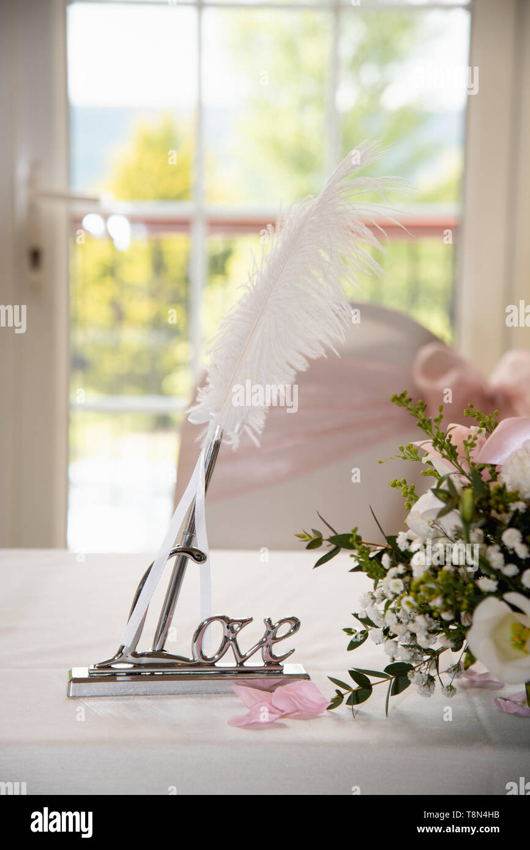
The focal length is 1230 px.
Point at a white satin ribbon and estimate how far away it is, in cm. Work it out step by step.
Pixel: (167, 548)
Opposite edges: (129, 645), (204, 450)
Apparent size = √((204 - 129)² + (645 - 450)²) = 209 px
Physical size ≈ 14.6 cm
Distance = focal length · physical size / apparent size = 1230 · 14.6 / 209 = 85.9 cm
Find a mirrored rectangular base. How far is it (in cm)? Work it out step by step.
Pixel: (178, 681)
Opposite edges: (69, 686), (309, 677)
Apparent size = √((309 - 69)² + (686 - 677)²) = 240 px
Physical size ≈ 16.5 cm
Distance = focal length · physical size / apparent size = 1230 · 16.5 / 240 = 84.6 cm
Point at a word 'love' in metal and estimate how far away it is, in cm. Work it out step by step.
Pixel: (234, 645)
Opposite edges: (191, 644), (297, 631)
Apparent size = √((297 - 191)² + (644 - 631)²) = 107 px
Physical size ≈ 7.4 cm
Distance = focal length · physical size / apparent size = 1230 · 7.4 / 107 = 85.1 cm
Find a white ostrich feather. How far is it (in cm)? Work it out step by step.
Pixel: (294, 296)
Opposite edges: (207, 438), (380, 145)
Apparent size = √((380 - 207)² + (438 - 145)²) = 340 px
Physical size ≈ 24.2 cm
Distance = focal length · physical size / apparent size = 1230 · 24.2 / 340 = 87.5 cm
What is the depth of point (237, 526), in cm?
174.4
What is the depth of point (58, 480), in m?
2.17
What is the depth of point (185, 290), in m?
2.22
